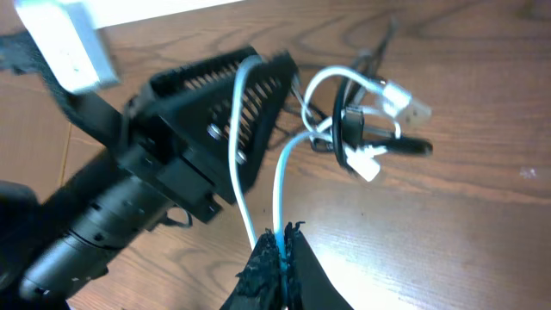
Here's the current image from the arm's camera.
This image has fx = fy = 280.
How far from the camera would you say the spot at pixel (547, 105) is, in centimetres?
35.2 centimetres

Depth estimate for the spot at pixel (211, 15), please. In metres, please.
0.632 metres

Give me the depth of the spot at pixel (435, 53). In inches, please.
16.4 inches

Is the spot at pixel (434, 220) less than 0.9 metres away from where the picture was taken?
Yes

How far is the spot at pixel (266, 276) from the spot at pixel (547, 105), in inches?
18.2 inches

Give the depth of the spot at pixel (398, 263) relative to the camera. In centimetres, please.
41.3 centimetres

